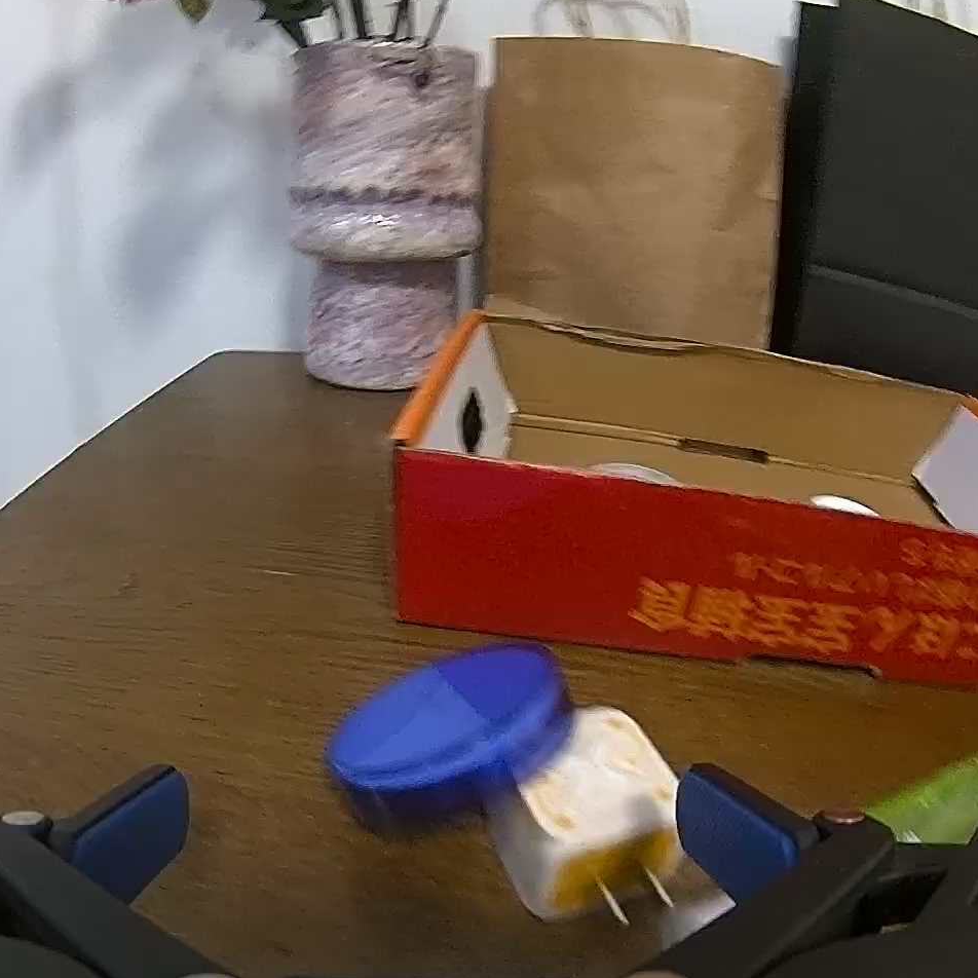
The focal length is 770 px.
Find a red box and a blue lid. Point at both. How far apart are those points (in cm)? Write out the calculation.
Red box: pixel (510, 533), depth ~ 25.6 cm
Blue lid: pixel (447, 738), depth ~ 18.3 cm
Offset in the image plane ~ 5.8 cm
Depth offset = 25.6 - 18.3 = 7.3 cm
Total distance = sqrt(offset in the image plane**2 + depth offset**2) = sqrt(5.8**2 + 7.3**2) = 9.3 cm
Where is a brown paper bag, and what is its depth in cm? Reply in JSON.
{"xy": [635, 158], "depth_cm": 44.9}
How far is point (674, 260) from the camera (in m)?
0.468
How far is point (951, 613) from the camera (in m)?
0.240
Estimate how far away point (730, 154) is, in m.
0.432
